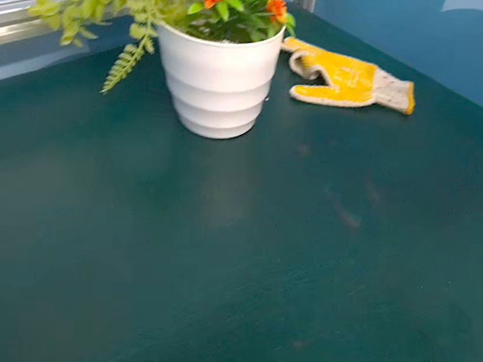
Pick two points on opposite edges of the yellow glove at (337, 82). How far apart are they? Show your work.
Real size ≈ 17.8 cm
Edge pixels: (291, 67), (413, 107)
Apparent size = √((413 − 291)² + (107 − 67)²) = 128 px
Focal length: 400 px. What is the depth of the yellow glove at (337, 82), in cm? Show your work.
Distance = focal length × real size ÷ apparent size = 400 × 17.8 ÷ 128 = 55.6 cm
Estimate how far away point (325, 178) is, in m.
0.435
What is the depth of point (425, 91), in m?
0.601
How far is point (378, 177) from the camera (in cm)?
45.1
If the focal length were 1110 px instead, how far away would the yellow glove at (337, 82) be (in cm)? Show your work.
Distance = focal length × real size ÷ apparent size = 1110 × 17.8 ÷ 128 = 154.4 cm
